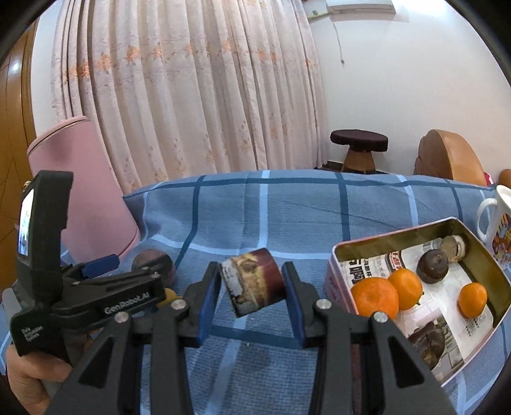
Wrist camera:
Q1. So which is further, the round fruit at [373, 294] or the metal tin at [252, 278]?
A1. The round fruit

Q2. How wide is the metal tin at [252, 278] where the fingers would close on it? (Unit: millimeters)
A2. 28 mm

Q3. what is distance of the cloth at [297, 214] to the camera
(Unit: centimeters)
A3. 24.3 cm

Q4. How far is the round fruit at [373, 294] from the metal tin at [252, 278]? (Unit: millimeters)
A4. 98 mm

